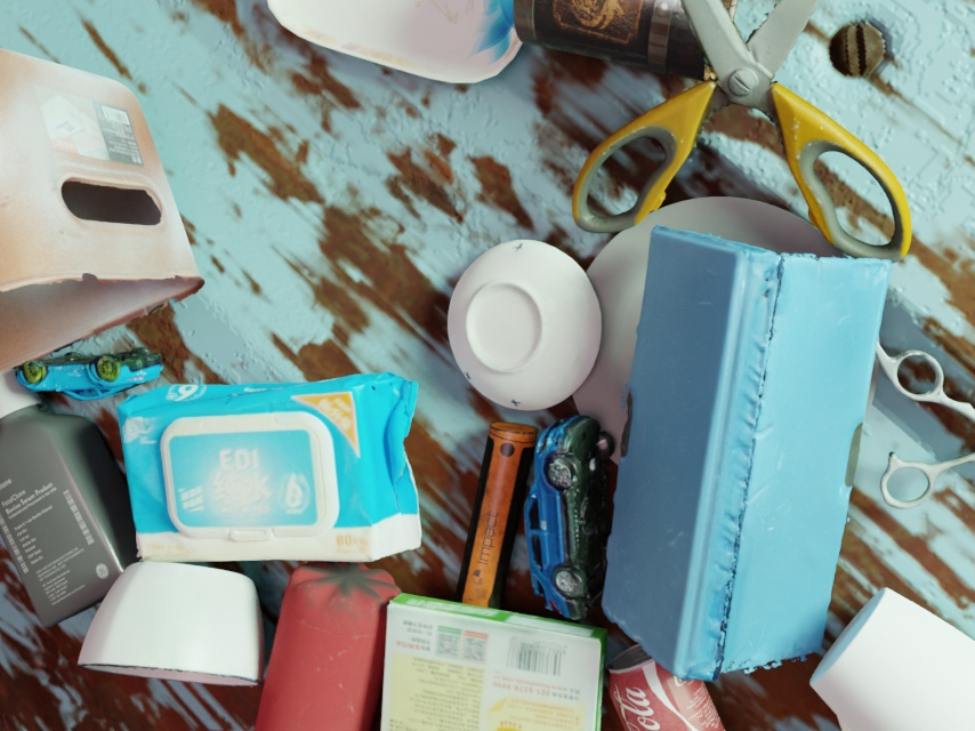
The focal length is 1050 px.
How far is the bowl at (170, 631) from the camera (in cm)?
67.8
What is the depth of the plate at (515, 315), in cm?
62.8
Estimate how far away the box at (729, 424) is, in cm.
58.0
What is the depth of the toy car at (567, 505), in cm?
61.5
